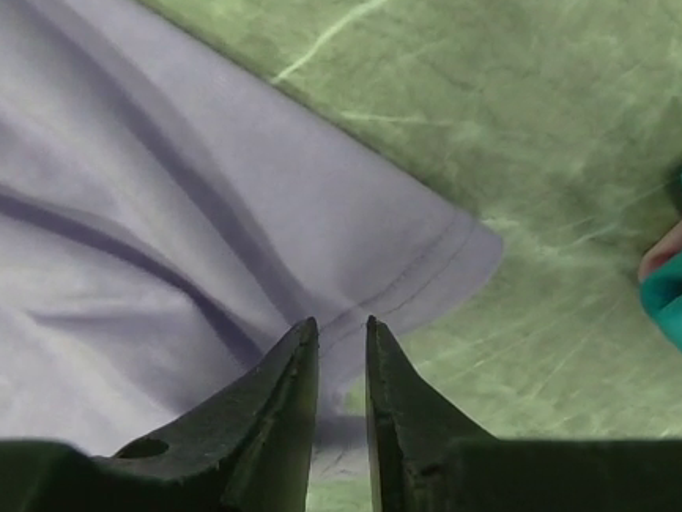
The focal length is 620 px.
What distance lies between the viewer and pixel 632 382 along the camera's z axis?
23.5 centimetres

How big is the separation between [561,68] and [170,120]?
3.82 inches

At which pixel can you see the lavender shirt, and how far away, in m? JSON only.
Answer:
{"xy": [82, 197], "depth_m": 0.149}

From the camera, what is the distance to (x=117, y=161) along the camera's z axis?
144 mm

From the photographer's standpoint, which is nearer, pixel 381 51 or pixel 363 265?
pixel 381 51

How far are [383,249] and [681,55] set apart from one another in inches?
3.68

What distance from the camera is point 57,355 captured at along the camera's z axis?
0.579ft

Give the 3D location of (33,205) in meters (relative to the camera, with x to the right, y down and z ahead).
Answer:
(-0.074, -0.012, 0.150)

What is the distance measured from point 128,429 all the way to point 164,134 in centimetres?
10.2

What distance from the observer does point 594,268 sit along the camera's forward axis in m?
0.197

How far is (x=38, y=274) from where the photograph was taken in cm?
15.7

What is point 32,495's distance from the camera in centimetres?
3.3

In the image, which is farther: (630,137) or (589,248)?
(589,248)

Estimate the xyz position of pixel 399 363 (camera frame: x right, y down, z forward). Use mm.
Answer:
(11, 20, 113)

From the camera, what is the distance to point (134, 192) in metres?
0.149

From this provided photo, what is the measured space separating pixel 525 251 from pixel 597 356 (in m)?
0.064

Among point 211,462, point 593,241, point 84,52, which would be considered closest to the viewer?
point 211,462

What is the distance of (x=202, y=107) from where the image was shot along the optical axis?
0.469ft
